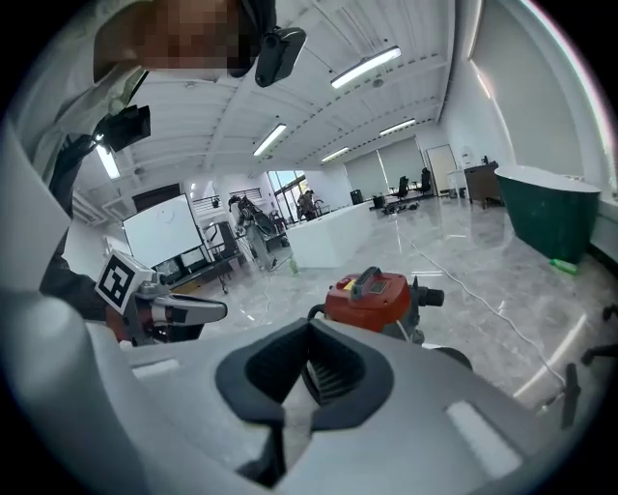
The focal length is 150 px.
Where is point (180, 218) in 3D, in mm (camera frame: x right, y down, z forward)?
(-2076, -459, 1818)

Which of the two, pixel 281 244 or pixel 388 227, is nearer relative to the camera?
pixel 388 227

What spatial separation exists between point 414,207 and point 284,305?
4.160 metres

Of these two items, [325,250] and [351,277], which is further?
[325,250]

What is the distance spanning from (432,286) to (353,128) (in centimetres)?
511.7

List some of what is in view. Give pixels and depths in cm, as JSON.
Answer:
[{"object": "vacuum cleaner", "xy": [372, 296], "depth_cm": 36.6}]

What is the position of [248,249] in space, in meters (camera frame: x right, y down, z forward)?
(-1.795, 0.079, 3.954)

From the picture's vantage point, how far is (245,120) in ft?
7.346

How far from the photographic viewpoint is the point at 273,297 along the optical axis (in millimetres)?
1497

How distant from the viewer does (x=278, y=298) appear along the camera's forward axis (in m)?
1.435

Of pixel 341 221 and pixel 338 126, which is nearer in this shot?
pixel 341 221

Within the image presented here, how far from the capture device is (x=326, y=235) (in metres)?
1.601

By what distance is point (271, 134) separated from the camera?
2.597 meters

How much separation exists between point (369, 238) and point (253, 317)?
205.2 cm

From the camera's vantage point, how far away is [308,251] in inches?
74.69

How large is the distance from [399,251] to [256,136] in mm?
3841

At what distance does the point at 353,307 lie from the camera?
1.224 ft

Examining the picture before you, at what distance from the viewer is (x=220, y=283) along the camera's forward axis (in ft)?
8.662
